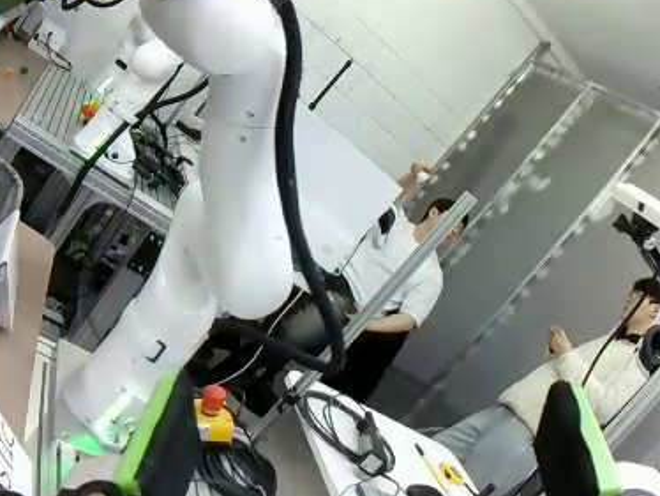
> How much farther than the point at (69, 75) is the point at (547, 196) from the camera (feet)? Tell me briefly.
Something like 2.4 feet.
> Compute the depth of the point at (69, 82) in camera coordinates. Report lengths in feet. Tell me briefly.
About 7.4 feet.
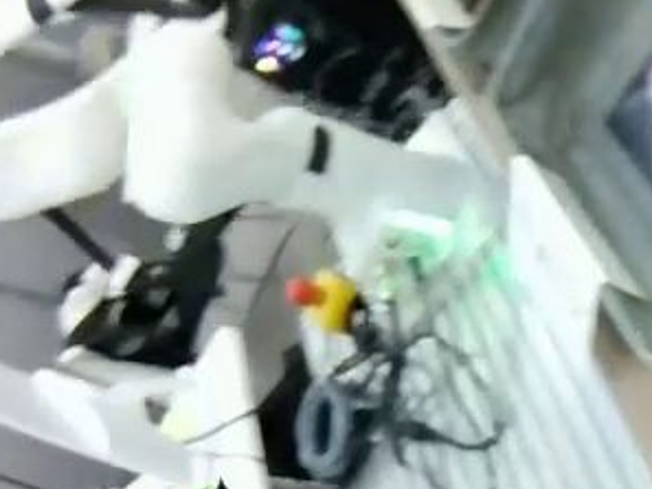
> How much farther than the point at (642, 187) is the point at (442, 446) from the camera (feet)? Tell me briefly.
Something like 1.1 feet.
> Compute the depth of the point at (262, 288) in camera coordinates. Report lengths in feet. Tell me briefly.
About 10.3 feet.
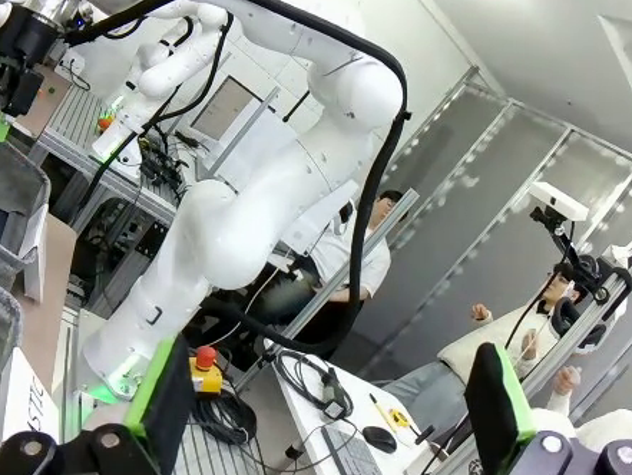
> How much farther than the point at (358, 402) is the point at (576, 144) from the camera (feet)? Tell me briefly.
Something like 4.7 feet.
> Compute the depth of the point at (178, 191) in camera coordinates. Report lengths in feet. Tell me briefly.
About 6.9 feet.
